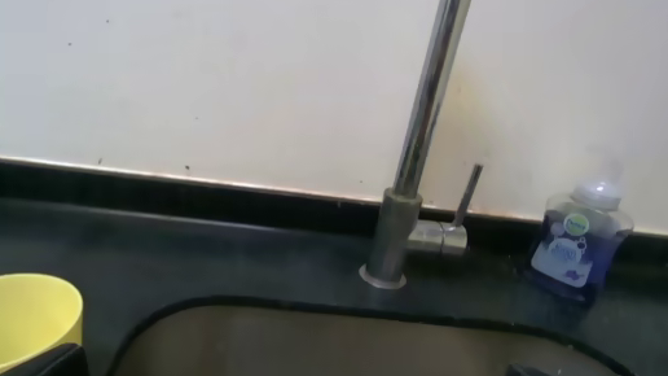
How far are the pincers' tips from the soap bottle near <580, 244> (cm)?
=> 39.1 cm
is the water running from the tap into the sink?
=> no, there's no water flowing into the sink.
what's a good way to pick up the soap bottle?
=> grip it around the body and keep it upright, without pressing down on the pump.
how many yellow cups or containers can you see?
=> just one
